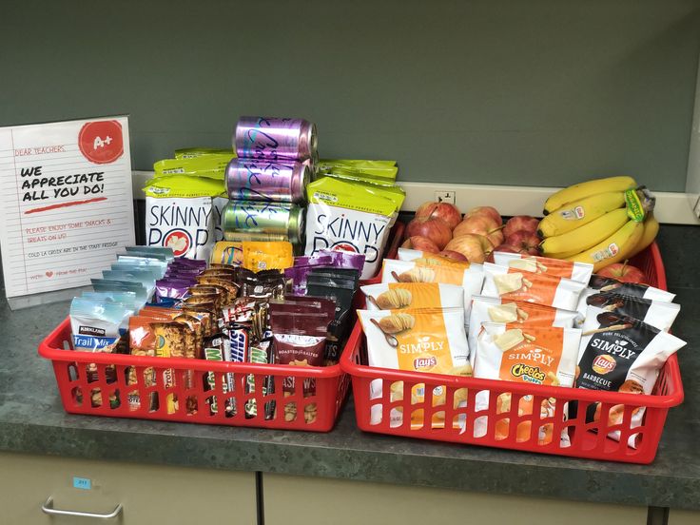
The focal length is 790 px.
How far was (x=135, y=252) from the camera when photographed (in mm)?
1580

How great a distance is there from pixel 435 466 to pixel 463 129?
0.89 m

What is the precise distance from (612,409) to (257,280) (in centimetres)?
67

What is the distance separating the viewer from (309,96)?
1865mm

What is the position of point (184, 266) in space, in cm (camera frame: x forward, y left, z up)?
(154, 32, -1)

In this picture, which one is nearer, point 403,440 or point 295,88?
point 403,440

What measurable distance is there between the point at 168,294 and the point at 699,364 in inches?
39.2

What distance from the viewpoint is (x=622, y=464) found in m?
1.18

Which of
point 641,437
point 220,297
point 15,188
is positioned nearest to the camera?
point 641,437

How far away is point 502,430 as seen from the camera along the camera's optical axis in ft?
4.00

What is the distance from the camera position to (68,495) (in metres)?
1.36

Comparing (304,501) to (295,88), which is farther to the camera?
(295,88)

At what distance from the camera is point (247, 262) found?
5.32 feet

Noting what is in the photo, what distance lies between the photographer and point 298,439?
1.25 meters

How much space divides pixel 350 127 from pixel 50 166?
679 millimetres

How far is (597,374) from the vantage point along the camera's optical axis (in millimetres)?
1239

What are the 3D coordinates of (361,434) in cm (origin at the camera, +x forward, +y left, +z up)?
(126, -2, -28)

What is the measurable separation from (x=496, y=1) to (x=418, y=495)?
106cm

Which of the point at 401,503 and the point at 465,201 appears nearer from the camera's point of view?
the point at 401,503

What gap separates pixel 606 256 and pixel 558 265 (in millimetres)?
223

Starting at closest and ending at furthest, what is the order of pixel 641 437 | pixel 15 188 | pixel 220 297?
pixel 641 437 → pixel 220 297 → pixel 15 188

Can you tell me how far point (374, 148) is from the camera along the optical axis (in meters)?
1.88

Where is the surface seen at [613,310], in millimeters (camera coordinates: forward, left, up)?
(1325, -445, -81)
